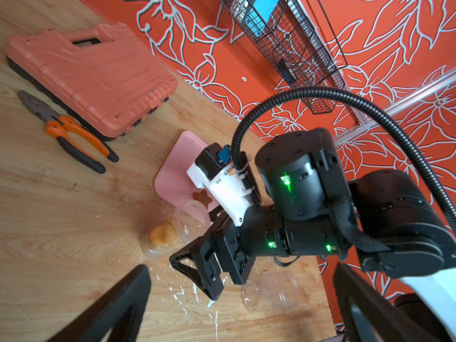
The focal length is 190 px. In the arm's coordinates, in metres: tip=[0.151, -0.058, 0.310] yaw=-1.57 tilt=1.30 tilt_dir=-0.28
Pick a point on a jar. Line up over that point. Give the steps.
Jar: at (176, 228)
Spot straight below the gripper: (81, 317)
Gap right in the picture ≈ 0.054 m
Gap up in the picture ≈ 0.098 m
Picture right, in the arm's axes = (cos(yaw), sin(yaw)) = (cos(-1.57), sin(-1.57)) = (0.001, -1.000)
Picture up, in the arm's axes = (-sin(yaw), cos(yaw)) = (1.000, 0.001)
Move = gap right · picture right + gap up · picture up = 0.054 · (0.001, -1.000) + 0.098 · (1.000, 0.001) = (0.098, -0.054) m
New position = tip + move = (0.151, -0.058) + (0.098, -0.054) = (0.249, -0.112) m
Length of the move = √(0.098² + (-0.054)²) = 0.112 m
Lined up to begin with (within 0.02 m)? 0.112 ≥ 0.02, so no
